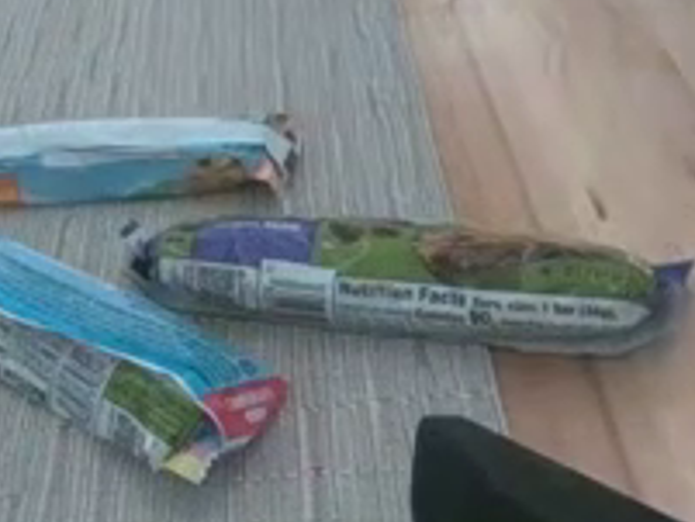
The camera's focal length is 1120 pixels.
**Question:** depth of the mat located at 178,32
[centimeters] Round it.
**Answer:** About 44 centimeters.

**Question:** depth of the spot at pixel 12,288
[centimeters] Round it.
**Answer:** About 29 centimeters.

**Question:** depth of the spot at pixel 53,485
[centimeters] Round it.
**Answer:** About 26 centimeters.

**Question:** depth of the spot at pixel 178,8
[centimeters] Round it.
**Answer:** About 45 centimeters.

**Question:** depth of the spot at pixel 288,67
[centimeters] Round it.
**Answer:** About 41 centimeters.

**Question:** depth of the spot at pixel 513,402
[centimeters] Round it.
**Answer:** About 27 centimeters.

